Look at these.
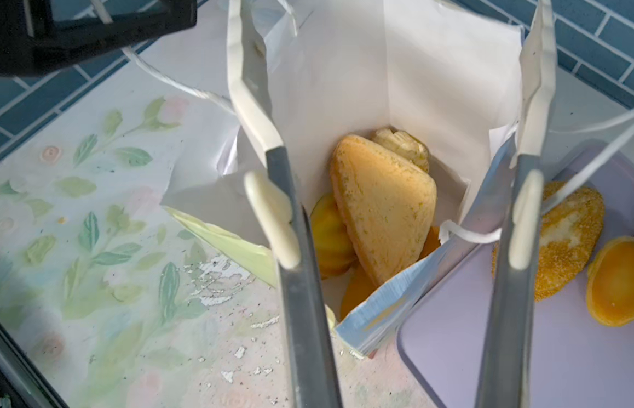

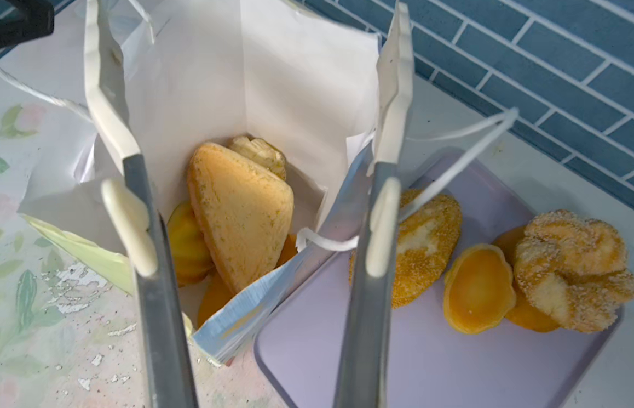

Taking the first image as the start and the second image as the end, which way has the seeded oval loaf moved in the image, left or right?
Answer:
Left.
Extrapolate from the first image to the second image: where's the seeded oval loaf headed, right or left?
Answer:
Left.
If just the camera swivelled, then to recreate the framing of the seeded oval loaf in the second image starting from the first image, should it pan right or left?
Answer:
Right.
